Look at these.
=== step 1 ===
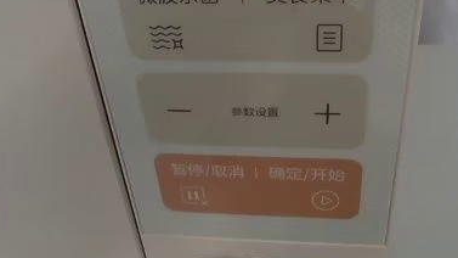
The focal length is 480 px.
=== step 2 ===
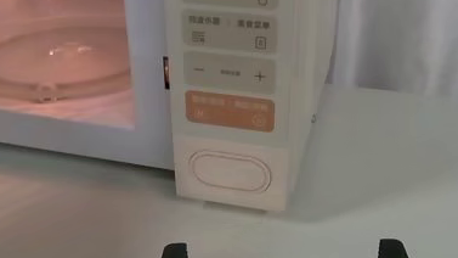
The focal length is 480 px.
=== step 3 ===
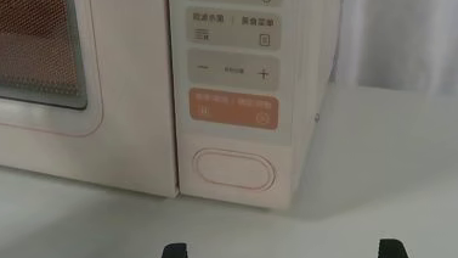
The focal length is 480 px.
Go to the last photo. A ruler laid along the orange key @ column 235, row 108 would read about 6 centimetres.
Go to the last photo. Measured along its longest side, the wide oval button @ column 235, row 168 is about 6 centimetres.
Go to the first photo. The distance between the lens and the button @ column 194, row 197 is 14 centimetres.
